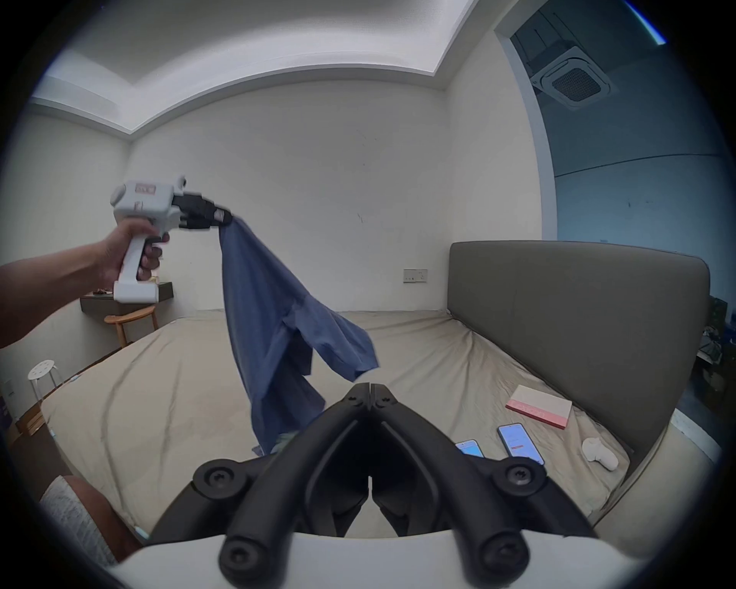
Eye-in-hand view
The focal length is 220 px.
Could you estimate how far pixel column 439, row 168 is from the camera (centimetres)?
Close to 136.0 cm.
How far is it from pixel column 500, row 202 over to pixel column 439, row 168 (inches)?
Somewhere around 25.3 in.
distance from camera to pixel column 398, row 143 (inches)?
Roughly 51.5 in.
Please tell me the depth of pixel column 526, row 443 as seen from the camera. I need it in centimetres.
About 34.9 cm.
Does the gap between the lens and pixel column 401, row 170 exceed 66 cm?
yes
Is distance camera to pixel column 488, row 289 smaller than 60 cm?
no
